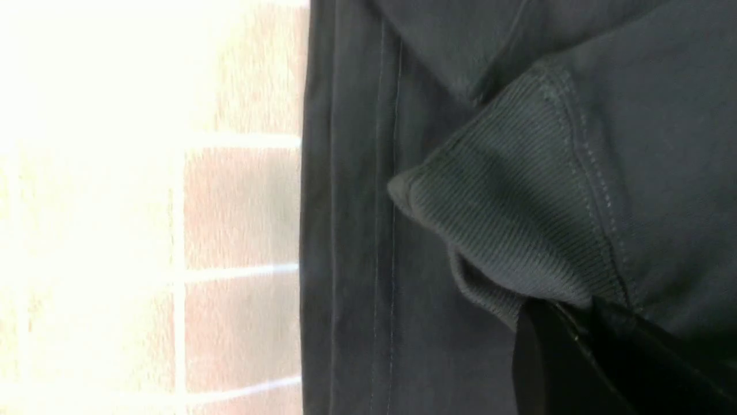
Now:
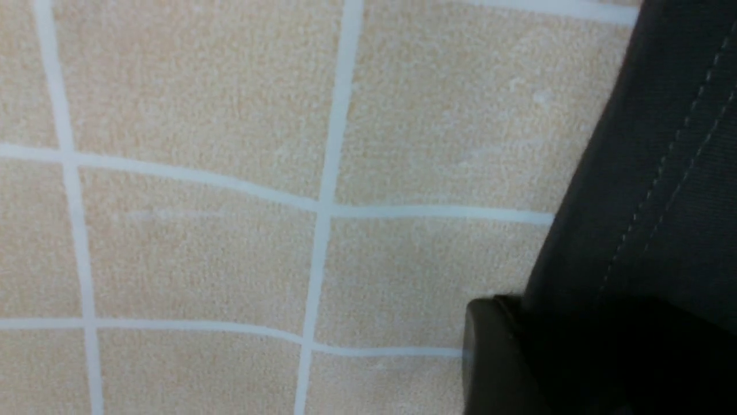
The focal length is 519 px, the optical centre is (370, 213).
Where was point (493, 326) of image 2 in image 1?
on the gripper
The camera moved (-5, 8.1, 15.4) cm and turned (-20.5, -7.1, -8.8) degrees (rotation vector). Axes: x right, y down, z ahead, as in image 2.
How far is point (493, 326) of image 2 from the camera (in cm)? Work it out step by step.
Match in image 1: it moves with the camera, so can't triangulate
Estimated depth ≈ 10.2 cm
